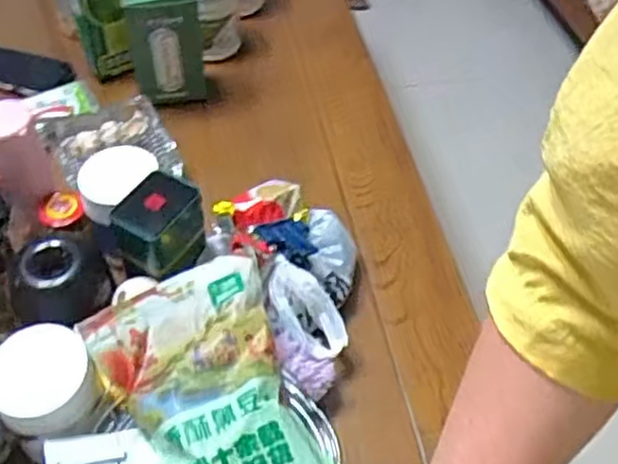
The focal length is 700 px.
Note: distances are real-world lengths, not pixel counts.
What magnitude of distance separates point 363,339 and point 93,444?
1.009ft

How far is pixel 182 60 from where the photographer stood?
964 mm

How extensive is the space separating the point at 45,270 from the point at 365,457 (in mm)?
366

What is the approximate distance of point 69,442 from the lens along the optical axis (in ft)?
1.986

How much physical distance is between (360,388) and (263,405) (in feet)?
0.561

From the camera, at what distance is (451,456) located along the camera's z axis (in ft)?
1.234

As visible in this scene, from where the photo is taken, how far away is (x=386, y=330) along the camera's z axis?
0.791 meters

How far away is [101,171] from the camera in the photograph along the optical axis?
2.460 feet

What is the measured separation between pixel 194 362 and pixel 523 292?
0.354m

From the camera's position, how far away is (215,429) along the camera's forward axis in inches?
23.28

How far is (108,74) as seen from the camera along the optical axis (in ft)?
3.442

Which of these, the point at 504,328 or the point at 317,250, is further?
the point at 317,250

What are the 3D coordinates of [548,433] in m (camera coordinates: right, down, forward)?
(0.120, 0.101, 0.365)

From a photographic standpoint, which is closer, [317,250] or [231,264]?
[231,264]

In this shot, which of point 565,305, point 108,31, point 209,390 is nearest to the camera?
point 565,305

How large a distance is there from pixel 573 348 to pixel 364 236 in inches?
21.18

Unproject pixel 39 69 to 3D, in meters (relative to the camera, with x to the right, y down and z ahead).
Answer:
(-0.429, -0.258, 1.074)

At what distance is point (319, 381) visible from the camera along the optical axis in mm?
696

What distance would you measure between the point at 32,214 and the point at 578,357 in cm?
62.4

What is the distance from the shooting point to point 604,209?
0.282 metres

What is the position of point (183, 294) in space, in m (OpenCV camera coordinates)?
(-0.123, 0.060, 0.678)

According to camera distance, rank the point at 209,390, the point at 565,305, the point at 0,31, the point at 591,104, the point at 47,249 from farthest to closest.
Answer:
the point at 0,31 → the point at 47,249 → the point at 209,390 → the point at 565,305 → the point at 591,104

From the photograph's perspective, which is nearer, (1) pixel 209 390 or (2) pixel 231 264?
(1) pixel 209 390
